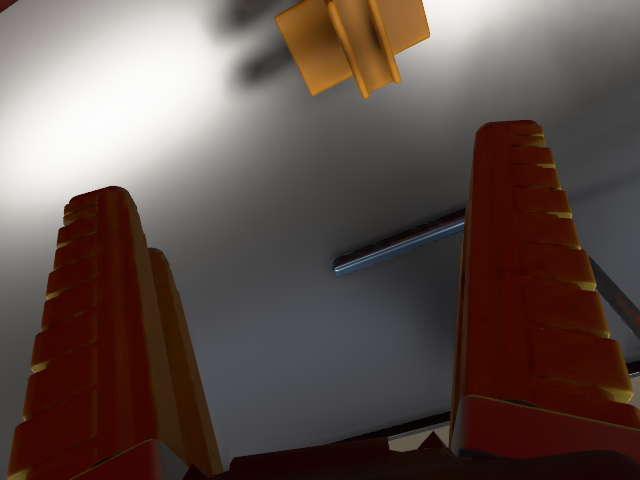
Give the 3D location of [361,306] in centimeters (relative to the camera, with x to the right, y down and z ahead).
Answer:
(4.3, 6.9, 38.6)

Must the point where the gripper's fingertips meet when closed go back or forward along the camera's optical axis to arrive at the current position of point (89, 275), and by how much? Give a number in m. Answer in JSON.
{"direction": "back", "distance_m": 0.051}

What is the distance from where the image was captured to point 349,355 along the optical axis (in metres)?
0.442

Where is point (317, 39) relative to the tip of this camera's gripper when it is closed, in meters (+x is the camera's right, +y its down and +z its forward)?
(0.004, -0.104, 0.074)

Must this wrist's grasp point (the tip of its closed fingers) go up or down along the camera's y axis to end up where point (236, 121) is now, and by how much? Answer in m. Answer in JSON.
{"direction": "up", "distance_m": 0.066}

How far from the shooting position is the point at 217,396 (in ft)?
1.579

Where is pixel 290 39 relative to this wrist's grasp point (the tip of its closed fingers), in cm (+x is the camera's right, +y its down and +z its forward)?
(-1.2, -10.3, 7.3)

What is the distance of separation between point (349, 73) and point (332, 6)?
62 millimetres

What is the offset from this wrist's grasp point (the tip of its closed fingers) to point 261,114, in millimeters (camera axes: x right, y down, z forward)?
(-34, -70, 105)

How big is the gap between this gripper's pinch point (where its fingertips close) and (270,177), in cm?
14.3

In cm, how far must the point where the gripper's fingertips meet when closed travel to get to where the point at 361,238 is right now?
18.6

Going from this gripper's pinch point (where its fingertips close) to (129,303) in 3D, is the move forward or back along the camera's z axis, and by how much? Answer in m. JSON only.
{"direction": "back", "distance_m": 0.058}

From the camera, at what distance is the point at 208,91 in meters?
0.239

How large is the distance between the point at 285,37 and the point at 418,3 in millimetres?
78

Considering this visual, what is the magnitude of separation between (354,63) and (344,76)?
4.7cm

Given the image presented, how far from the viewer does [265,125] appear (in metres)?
0.256

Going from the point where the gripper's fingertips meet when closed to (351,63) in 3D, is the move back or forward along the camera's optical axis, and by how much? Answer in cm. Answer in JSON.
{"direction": "forward", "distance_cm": 4.4}

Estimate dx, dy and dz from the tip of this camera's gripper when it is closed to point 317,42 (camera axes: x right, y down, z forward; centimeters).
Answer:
(0.4, -10.2, 7.5)

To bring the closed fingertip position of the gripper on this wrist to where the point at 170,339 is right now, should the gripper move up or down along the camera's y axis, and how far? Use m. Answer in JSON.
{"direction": "down", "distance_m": 0.045}

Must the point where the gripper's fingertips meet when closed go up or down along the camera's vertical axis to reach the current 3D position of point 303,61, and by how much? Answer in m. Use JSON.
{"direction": "up", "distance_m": 0.094}
